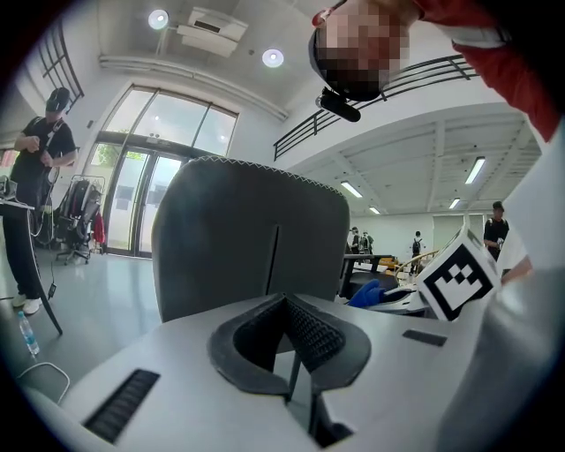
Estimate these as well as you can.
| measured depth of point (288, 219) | 19 cm. |
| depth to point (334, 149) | 210 cm. |
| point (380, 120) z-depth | 137 cm. |
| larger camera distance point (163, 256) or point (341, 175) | Point (341, 175). |
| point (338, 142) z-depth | 193 cm. |
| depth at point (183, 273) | 16 cm. |
